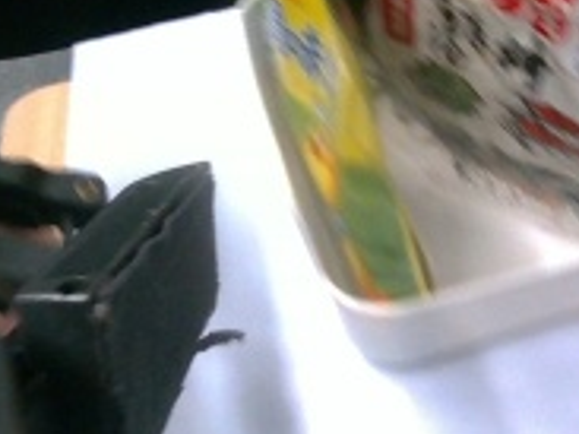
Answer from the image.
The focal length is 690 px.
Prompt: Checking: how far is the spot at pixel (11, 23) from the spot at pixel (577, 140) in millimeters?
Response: Just about 1268 mm.

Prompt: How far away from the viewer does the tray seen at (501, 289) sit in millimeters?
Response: I'd estimate 213 mm.

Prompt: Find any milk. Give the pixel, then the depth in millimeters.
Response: I can't see the milk here.

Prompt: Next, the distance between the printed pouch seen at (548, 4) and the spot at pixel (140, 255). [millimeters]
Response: 147 mm or so.

